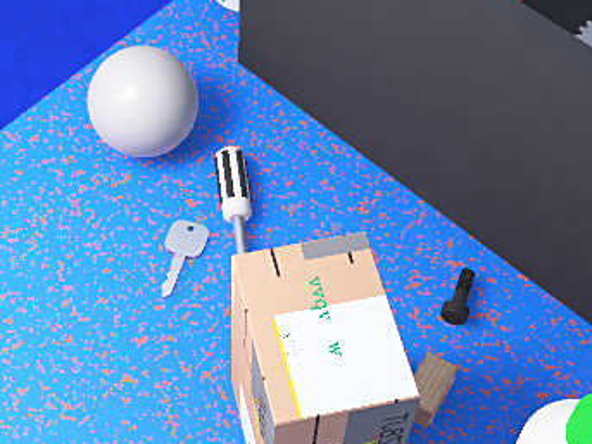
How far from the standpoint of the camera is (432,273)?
688 millimetres

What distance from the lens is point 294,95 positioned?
29.46 inches

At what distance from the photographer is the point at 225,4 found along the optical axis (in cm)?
79.1

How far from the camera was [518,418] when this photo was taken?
2.098 ft

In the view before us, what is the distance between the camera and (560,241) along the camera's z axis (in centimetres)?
64.7

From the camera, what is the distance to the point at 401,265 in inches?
27.19

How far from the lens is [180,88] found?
686 millimetres

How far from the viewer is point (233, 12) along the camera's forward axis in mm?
797
